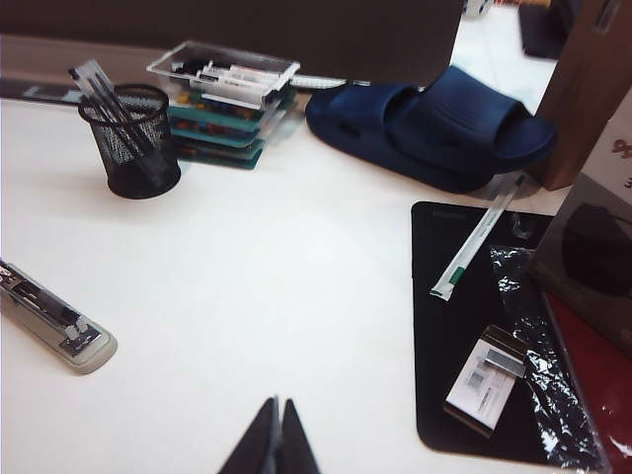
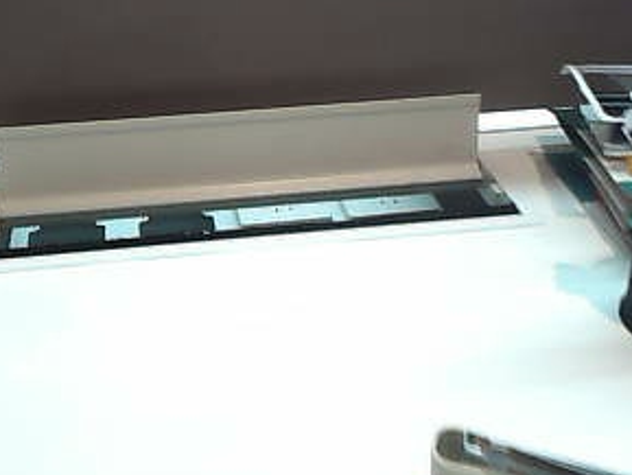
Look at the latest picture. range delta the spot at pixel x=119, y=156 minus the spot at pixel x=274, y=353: 15.7cm
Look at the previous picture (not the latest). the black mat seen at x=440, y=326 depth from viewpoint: 40.9cm
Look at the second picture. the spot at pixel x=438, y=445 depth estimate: 44.7cm
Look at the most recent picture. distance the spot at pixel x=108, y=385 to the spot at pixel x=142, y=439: 4.9cm
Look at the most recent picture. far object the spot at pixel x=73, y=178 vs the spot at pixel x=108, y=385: The spot at pixel x=73, y=178
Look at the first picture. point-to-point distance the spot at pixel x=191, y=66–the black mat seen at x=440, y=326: 47.5cm
